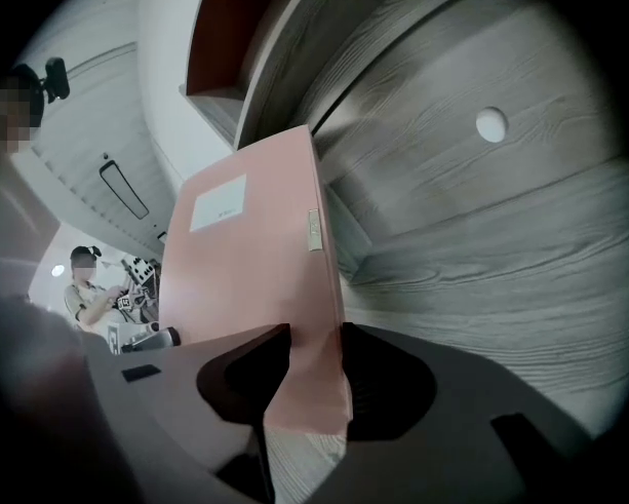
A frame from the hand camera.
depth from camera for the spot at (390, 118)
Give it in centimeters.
17.9 cm

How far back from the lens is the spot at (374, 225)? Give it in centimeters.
33.7 cm

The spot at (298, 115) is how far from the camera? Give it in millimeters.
237 mm

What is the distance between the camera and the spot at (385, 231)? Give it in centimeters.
32.9 cm

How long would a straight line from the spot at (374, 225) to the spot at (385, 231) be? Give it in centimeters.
2.9 cm

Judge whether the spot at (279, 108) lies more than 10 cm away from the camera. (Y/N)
Y

